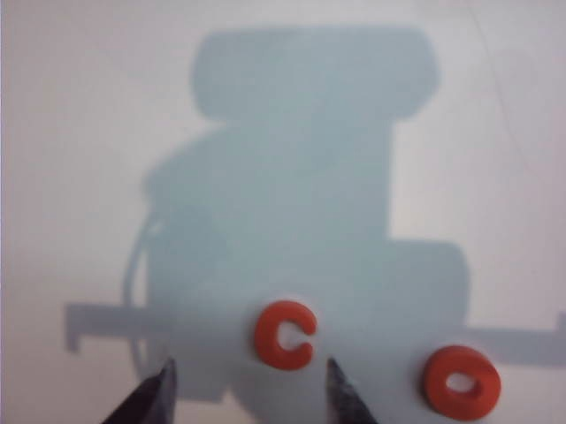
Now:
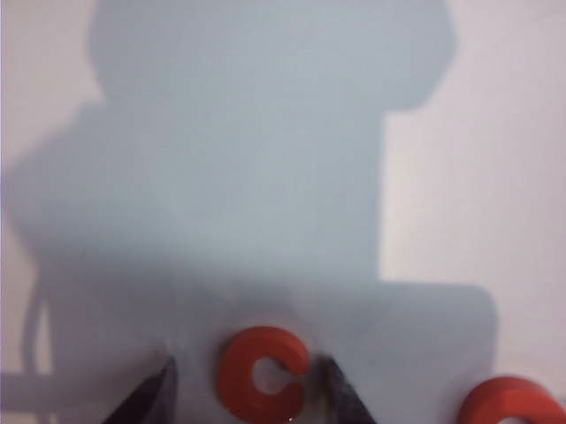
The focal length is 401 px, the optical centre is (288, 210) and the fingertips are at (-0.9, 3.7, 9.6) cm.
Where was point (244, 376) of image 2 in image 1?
[272, 334]
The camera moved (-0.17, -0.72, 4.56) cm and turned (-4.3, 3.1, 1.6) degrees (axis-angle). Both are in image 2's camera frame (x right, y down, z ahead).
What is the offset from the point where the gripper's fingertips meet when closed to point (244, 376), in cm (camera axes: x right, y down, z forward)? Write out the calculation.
Same point in image 1: (272, 334)
Lens distortion: small
With the camera's turn undone = (272, 334) rotated by (4.3, -3.1, -1.6) degrees = (254, 303)
Disparity in y = 303 - 376 = -73 px
Pixels from centre = 303 - 210 = 93 px
Depth = (focal length * move down - pixels from centre * move ahead) / disparity = (401 * (-0.72) - 93 * 4.56) / (-73) = (-288.72 - 424.08) / (-73) = -712.8 / (-73) = 9.8 cm
Right of the camera = (x - centre x) * depth / focal length = (244 - 288) * 9.8 / 401 = -1.1 cm
Down from the camera = (y - centre y) * depth / focal length = (376 - 210) * 9.8 / 401 = 4.1 cm
Offset = (right, down, depth) - fingertips = (-1.1, 4.1, 9.8) - (-0.9, 3.7, 9.6) = (-0.2, 0.4, 0.2) cm
Between the fingers? yes
